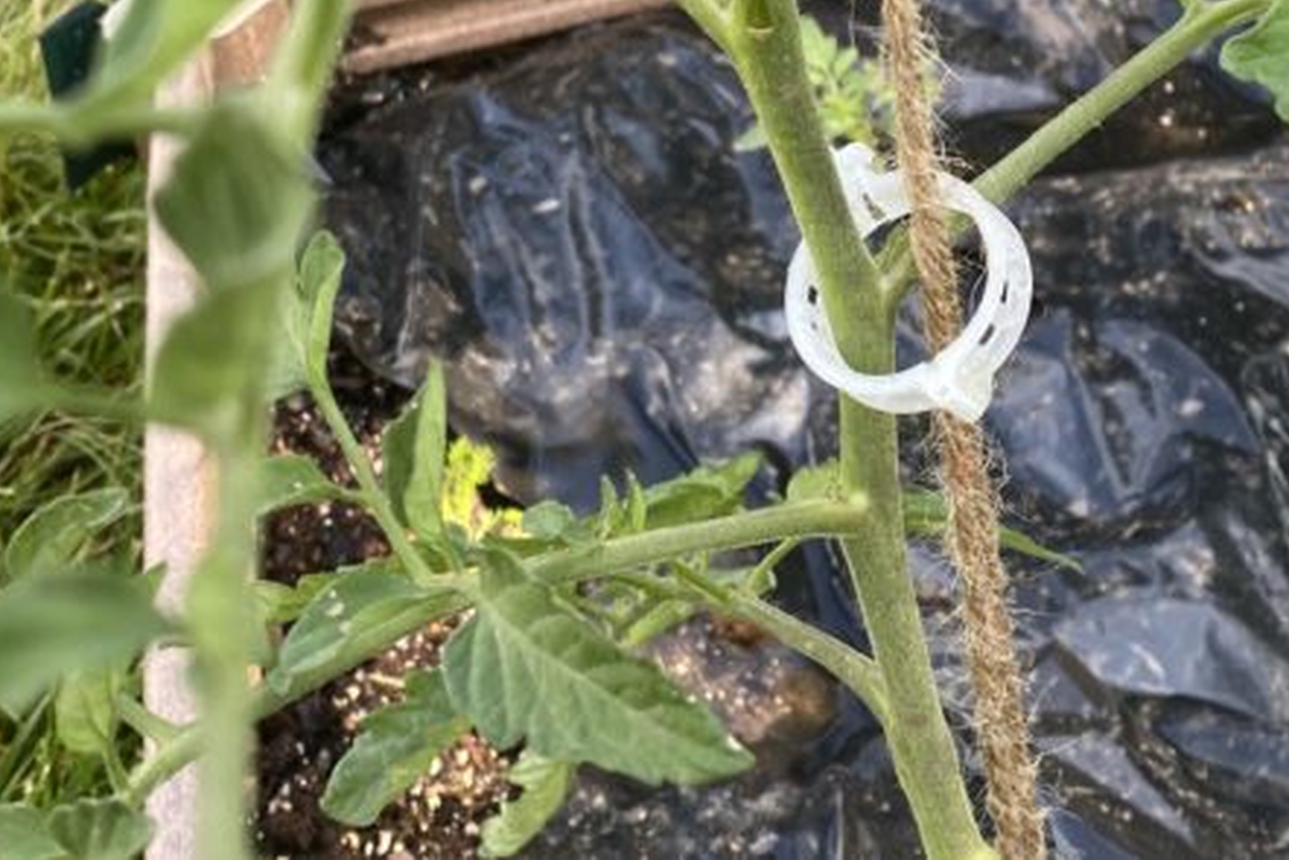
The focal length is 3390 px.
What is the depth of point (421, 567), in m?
0.355
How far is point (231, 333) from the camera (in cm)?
23.5
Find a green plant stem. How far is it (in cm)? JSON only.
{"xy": [823, 208], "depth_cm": 37.9}
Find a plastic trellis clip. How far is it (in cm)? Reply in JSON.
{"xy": [975, 339], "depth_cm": 37.9}
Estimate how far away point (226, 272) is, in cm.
23.9
